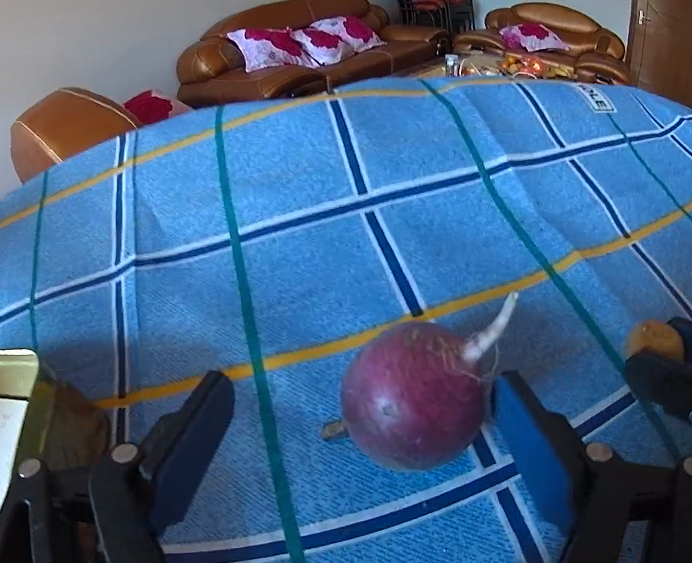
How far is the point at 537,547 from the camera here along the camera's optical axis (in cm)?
9.3

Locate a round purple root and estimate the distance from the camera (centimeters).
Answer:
[413, 399], 9.9 centimeters

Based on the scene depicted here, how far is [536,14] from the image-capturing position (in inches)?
93.67

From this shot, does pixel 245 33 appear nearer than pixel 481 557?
No

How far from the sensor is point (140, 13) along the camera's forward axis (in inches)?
63.21

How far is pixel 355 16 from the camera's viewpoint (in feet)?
8.28

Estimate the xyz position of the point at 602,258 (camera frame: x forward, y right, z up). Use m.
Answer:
(0.175, 0.146, 0.012)

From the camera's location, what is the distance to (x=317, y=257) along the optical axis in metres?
0.19

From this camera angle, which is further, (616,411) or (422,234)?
(422,234)

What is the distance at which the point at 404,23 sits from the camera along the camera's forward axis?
10.118ft

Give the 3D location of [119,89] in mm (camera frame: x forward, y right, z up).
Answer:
(1776, -1428, 1184)

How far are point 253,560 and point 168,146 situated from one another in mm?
239

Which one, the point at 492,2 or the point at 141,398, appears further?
the point at 492,2

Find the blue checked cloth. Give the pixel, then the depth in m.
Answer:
(312, 201), 0.206 m

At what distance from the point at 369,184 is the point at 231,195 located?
8.0cm

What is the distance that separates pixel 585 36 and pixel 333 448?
3.66 m

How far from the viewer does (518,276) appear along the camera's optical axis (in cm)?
17.7

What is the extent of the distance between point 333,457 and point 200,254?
129 mm

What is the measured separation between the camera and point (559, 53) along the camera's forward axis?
2.21m
